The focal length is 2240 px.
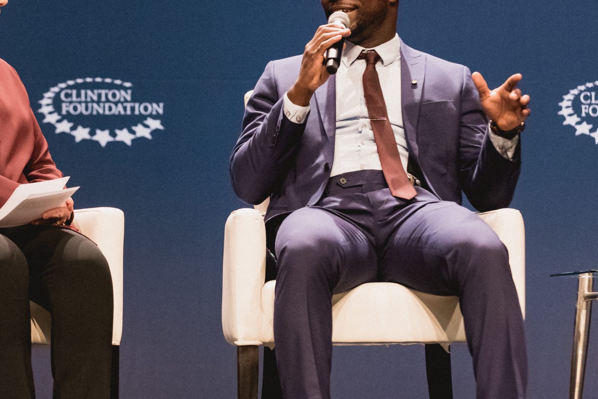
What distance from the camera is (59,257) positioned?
4345 millimetres

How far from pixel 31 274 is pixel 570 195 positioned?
11.4 feet

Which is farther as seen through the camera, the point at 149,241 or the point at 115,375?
the point at 149,241

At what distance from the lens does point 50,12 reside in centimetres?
751

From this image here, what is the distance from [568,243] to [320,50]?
9.90 ft

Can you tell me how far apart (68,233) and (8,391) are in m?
0.51

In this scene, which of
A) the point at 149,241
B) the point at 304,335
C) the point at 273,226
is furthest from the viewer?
the point at 149,241

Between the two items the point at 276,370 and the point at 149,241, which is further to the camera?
the point at 149,241

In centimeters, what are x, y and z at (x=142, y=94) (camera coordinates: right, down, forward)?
(-53, -35, 753)

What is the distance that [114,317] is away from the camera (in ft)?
14.9

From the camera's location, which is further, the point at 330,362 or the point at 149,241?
the point at 149,241

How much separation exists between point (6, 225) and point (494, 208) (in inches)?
49.8

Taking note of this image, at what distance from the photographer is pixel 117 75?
7.52 m

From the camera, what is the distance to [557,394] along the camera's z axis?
745cm

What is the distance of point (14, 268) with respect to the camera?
13.7ft

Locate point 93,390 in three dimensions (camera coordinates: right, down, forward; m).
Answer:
(-0.38, 0.36, 4.18)

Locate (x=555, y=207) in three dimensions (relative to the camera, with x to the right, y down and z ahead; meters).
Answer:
(0.86, 0.03, 7.59)

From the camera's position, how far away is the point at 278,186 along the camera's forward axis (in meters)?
5.30

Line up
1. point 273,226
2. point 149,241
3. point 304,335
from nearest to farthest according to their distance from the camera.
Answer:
point 304,335
point 273,226
point 149,241

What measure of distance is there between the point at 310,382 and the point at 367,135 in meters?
1.05

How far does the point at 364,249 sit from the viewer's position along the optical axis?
188 inches

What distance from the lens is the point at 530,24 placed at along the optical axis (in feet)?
25.2

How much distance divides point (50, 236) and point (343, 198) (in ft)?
2.82
